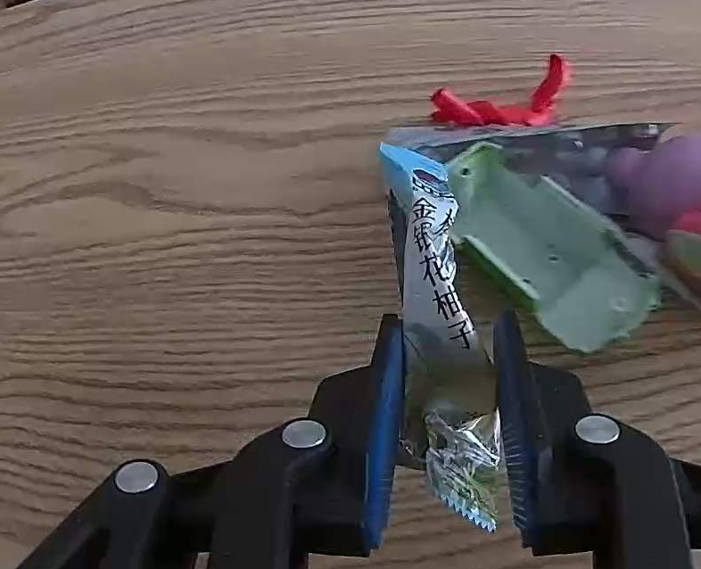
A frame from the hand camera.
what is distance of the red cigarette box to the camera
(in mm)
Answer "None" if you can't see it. None
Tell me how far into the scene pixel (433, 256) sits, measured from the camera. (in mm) About 120 mm.
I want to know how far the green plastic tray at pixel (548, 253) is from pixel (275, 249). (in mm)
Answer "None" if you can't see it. About 96 mm.
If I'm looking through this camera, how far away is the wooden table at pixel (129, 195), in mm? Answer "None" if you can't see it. About 220 mm.
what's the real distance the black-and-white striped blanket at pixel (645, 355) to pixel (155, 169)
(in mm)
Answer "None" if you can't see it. None
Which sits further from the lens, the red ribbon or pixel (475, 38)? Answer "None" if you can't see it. Pixel (475, 38).
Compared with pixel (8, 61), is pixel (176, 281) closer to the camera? Yes.
